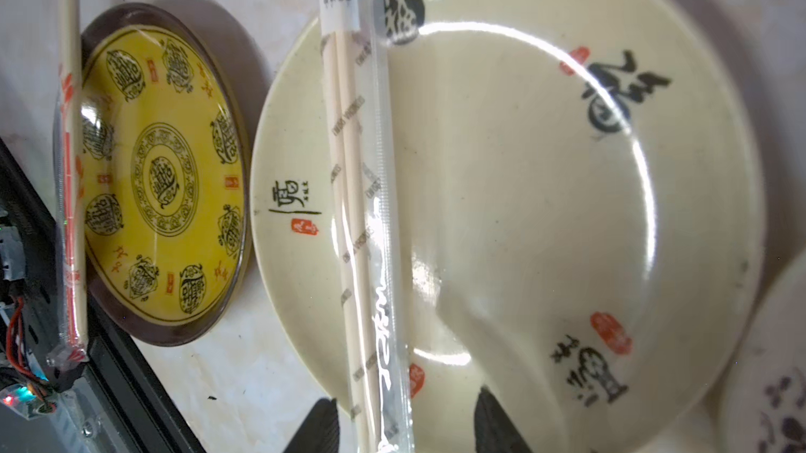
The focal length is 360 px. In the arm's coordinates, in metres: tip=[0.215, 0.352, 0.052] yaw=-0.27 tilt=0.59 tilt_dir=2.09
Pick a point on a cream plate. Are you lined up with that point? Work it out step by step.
Cream plate: at (584, 221)
Going straight down, the gripper lands at: (452, 357)
Error right in the image ≈ 0.041 m
Error up in the image ≈ 0.049 m
Image right, in the arm's axes = (cos(yaw), sin(yaw)) = (cos(-0.27), sin(-0.27)) = (0.964, -0.267)
Image up, in the arm's axes = (-sin(yaw), cos(yaw)) = (0.267, 0.964)
Move = error right · image right + error up · image up = 0.041 · (0.964, -0.267) + 0.049 · (0.267, 0.964) = (0.053, 0.036) m
Target = tip + move = (0.215, 0.352) + (0.053, 0.036) = (0.268, 0.388) m
Distance to move = √(0.053² + 0.036²) = 0.064 m
Lined up (within 0.02 m)? 0.064 ≥ 0.02, so no
